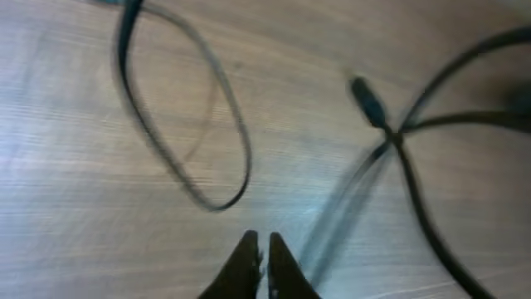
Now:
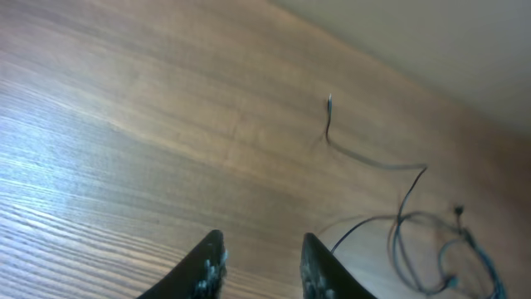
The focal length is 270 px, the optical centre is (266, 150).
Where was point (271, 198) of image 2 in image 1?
[146, 206]
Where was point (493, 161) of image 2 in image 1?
[483, 58]
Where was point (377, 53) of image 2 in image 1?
out of view
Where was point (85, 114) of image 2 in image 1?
out of view
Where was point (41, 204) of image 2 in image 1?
out of view
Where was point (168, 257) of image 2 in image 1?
out of view
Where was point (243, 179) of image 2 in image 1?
[73, 187]
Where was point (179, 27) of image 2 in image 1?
out of view
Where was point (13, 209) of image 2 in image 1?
out of view
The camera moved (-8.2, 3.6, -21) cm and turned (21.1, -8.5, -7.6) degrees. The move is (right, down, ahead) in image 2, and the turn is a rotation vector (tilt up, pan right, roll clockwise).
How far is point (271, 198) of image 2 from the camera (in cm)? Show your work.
Same point in image 1: (146, 206)
Lens distortion: small
Without the rotation = (146, 206) rotated by (-21.1, 8.5, 7.6) degrees = (164, 300)
Disparity in x = 164 − 271 = -107 px
Pixels from centre = 164 − 266 = -102 px
Depth = (focal length × move right − pixels from centre × move ahead) ÷ disparity = (270 × (-8.2) − (-102) × (-21)) ÷ (-107) = (-2214 − 2142) ÷ (-107) = -4356 ÷ (-107) = 40.7 cm
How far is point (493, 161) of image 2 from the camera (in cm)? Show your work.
Same point in image 1: (483, 58)
Lens distortion: small
Without the rotation = (483, 58) rotated by (-21.1, 8.5, 7.6) degrees = (552, 190)
Disparity in x = 552 − 493 = 59 px
Pixels from centre = 552 − 266 = 286 px
Depth = (focal length × move right − pixels from centre × move ahead) ÷ disparity = (270 × (-8.2) − 286 × (-21)) ÷ 59 = (-2214 − (-6006)) ÷ 59 = 3792 ÷ 59 = 64.3 cm
